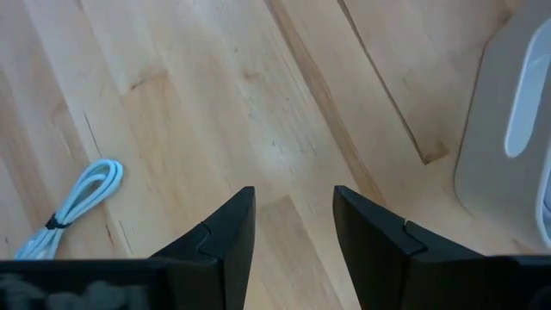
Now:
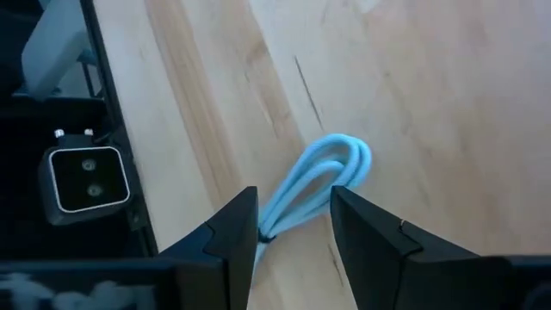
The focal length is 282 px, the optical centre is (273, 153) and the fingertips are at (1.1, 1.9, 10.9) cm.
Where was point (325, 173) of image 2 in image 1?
[94, 181]
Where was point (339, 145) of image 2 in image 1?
[105, 166]
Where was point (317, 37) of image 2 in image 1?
[97, 104]
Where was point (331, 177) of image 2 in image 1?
[98, 183]
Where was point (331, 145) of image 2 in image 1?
[101, 166]
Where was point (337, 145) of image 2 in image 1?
[104, 166]
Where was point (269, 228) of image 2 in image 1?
[63, 217]
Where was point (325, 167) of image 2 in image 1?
[95, 177]
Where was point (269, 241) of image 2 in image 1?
[64, 227]
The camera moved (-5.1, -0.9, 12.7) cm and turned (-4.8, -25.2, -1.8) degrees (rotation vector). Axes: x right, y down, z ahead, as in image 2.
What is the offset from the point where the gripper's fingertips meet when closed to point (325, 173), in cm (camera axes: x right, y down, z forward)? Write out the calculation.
Match in image 1: (94, 181)
Lens distortion: small
Corrected for the turn = (94, 181) rotated by (4.8, 25.2, 1.8) degrees = (237, 152)
Parallax in x = 237 − 325 = -88 px
Pixels from centre = 237 − 273 = -36 px
Depth = (focal length × move right − pixels from centre × move ahead) / parallax = (282 × (-5.1) − (-36) × 12.7) / (-88) = (-1438.2 − (-457.2)) / (-88) = -981 / (-88) = 11.1 cm
Right of the camera = (x − centre x) × depth / focal length = (325 − 273) × 11.1 / 282 = 2.0 cm
Down from the camera = (y − centre y) × depth / focal length = (173 − 153) × 11.1 / 282 = 0.8 cm
Offset = (right, down, depth) − fingertips = (2.0, 0.8, 11.1) − (1.1, 1.9, 10.9) = (0.9, -1.1, 0.2) cm
Would the fingertips close on that exact spot? maybe
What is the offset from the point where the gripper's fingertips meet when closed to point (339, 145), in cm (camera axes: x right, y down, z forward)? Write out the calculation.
Match in image 1: (105, 166)
Lens distortion: small
Corrected for the turn = (105, 166) rotated by (4.8, 25.2, 1.8) degrees = (246, 139)
Parallax in x = 246 − 339 = -93 px
Pixels from centre = 246 − 273 = -27 px
Depth = (focal length × move right − pixels from centre × move ahead) / parallax = (282 × (-5.1) − (-27) × 12.7) / (-93) = (-1438.2 − (-342.9)) / (-93) = -1095.3 / (-93) = 11.8 cm
Right of the camera = (x − centre x) × depth / focal length = (339 − 273) × 11.8 / 282 = 2.8 cm
Down from the camera = (y − centre y) × depth / focal length = (145 − 153) × 11.8 / 282 = -0.3 cm
Offset = (right, down, depth) − fingertips = (2.8, -0.3, 11.8) − (1.1, 1.9, 10.9) = (1.7, -2.2, 0.9) cm
Would the fingertips close on that exact spot? no
